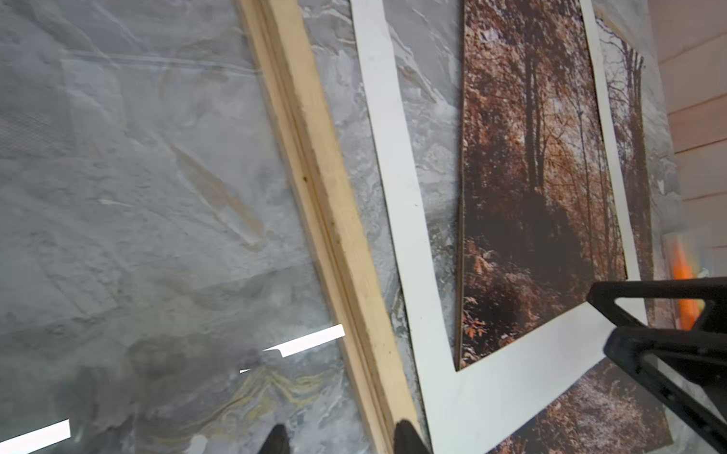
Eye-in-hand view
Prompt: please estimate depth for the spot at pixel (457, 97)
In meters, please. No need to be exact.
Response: 0.23 m

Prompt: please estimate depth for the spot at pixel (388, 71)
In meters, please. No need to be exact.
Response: 0.20 m

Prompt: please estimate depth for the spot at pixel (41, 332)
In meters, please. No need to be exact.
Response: 0.10 m

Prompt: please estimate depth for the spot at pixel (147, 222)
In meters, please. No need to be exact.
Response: 0.12 m

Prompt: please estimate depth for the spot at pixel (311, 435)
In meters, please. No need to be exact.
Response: 0.14 m

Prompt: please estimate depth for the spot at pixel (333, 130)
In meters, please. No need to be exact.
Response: 0.17 m

